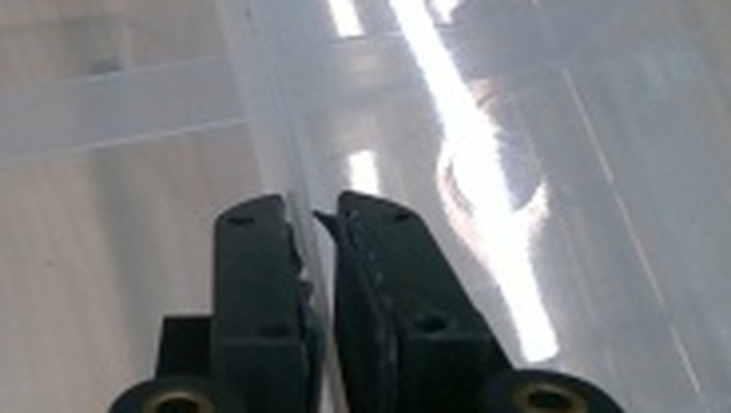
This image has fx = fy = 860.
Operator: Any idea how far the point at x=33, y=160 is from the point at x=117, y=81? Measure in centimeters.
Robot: It comes to 4.4 cm.
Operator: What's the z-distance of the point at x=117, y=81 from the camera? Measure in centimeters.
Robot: It's 31.5 cm away.
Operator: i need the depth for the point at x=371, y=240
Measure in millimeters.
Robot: That's 98 mm.
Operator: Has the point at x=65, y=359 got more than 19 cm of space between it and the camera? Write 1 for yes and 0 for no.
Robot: 1
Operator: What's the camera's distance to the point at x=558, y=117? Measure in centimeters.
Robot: It's roughly 34.3 cm from the lens.
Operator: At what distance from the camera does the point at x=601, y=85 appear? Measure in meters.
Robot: Roughly 0.354 m.
